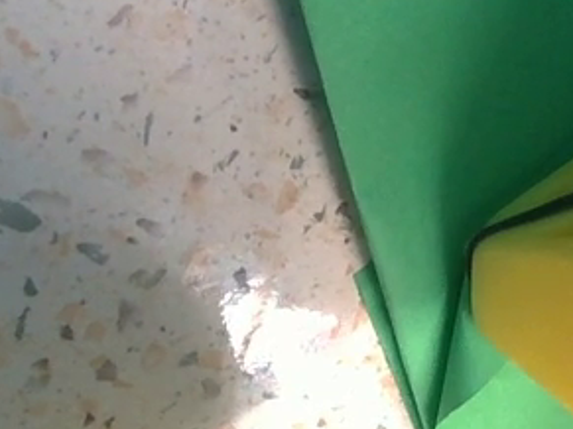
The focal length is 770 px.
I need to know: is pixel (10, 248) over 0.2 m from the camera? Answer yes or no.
no
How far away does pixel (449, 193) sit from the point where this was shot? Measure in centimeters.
Somewhere near 11.4 cm.
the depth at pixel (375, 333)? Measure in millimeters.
The camera is 116 mm from pixel (375, 333).
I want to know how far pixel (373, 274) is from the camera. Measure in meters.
Pixel (373, 274) sits about 0.113 m away.
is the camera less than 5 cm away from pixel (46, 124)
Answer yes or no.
no
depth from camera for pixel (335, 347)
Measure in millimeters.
I'd say 112 mm.
